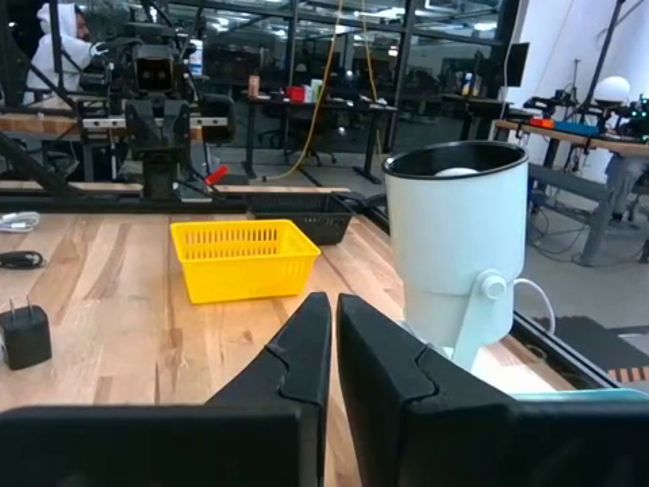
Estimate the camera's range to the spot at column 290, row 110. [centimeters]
Approximately 399.7 cm
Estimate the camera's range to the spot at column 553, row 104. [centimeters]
Approximately 362.1 cm
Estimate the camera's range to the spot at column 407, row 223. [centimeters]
Approximately 34.2 cm
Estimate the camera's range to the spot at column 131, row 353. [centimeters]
Approximately 37.2 cm
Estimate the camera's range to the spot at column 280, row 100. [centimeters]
Approximately 383.0 cm
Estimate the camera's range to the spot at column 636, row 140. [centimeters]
Approximately 301.5 cm
